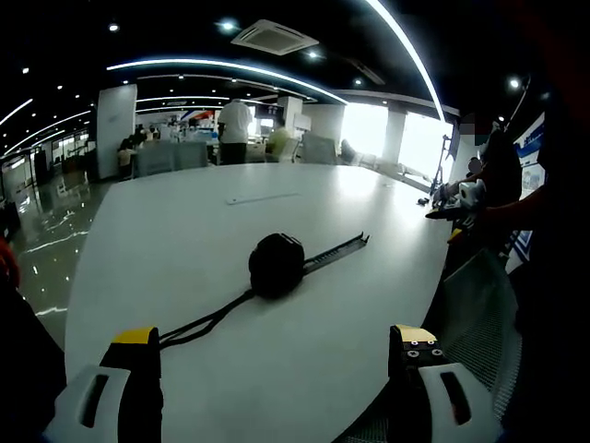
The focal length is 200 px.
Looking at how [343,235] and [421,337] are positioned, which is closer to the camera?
[421,337]

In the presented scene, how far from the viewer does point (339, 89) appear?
472.1 centimetres

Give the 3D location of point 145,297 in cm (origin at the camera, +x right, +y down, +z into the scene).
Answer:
(-22.6, 10.5, 24.4)

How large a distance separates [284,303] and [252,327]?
2.55 inches

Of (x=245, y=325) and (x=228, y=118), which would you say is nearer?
(x=245, y=325)

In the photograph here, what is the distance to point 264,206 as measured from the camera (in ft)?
1.940

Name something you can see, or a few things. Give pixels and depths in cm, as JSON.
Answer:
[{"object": "tape measure", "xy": [277, 265], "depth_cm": 27.6}]

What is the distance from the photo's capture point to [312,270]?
355mm

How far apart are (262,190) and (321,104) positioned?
6.991m

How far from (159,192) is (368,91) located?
597.5cm

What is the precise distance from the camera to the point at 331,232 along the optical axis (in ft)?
1.622

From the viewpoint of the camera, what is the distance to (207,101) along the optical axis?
5.061m

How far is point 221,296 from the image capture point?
27.9 cm

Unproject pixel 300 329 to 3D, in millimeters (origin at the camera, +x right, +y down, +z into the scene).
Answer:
(22, 134, 245)

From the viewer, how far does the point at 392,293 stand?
1.030 ft

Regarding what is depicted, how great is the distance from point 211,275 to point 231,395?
205 mm

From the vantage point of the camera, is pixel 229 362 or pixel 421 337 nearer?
pixel 421 337

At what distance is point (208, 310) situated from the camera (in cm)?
25.3
